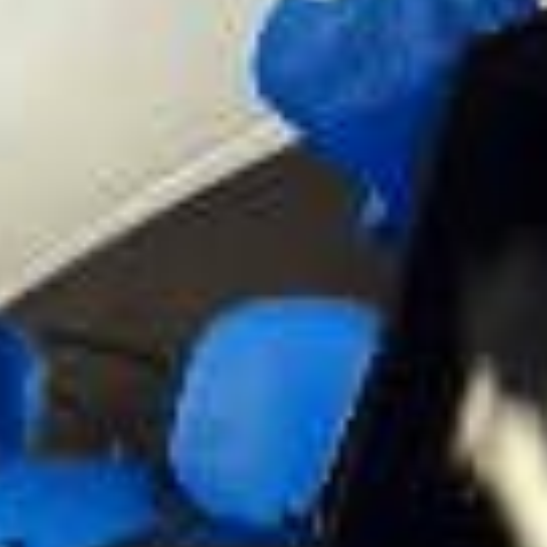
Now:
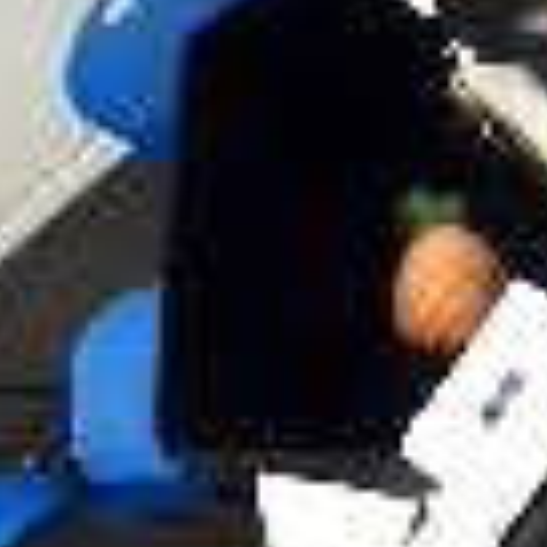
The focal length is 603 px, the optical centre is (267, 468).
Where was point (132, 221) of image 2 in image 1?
[286, 221]
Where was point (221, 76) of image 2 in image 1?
[494, 124]
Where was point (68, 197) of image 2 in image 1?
[238, 164]
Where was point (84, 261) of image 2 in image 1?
[228, 240]
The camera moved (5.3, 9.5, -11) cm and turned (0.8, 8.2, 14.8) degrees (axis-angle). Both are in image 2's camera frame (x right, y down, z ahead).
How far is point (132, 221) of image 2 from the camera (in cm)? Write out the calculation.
In image 1: (286, 221)
Lens distortion: too large to triangulate
Depth ≈ 218.0 cm
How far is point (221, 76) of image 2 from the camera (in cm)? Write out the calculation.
In image 1: (494, 124)
Lens distortion: too large to triangulate
Depth ≈ 34.8 cm
